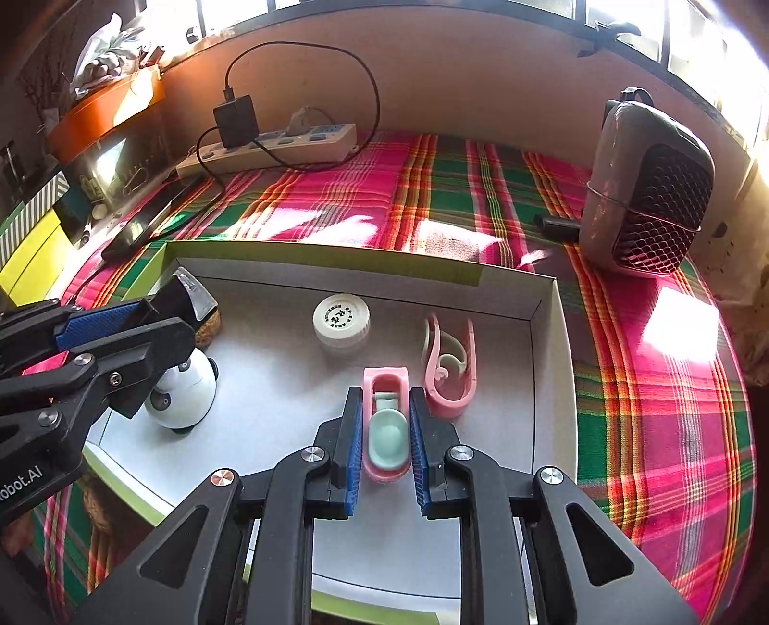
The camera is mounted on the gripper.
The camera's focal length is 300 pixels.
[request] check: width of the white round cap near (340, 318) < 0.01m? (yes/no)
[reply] no
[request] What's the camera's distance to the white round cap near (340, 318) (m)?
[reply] 0.135
